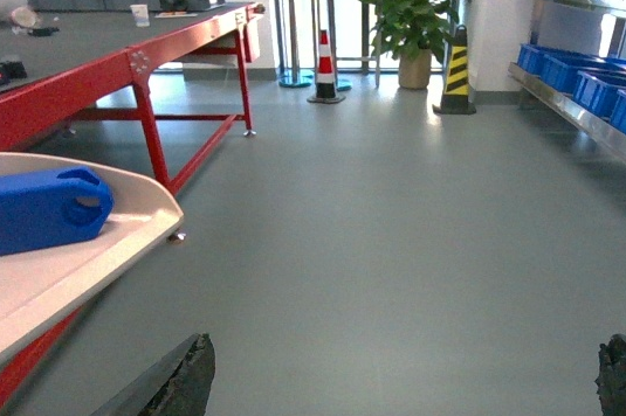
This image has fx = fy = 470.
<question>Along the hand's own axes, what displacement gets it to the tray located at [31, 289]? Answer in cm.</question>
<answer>Left 21.2 centimetres, down 9.4 centimetres and forward 14.8 centimetres</answer>
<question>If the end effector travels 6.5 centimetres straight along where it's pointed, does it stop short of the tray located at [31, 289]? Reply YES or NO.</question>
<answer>YES</answer>
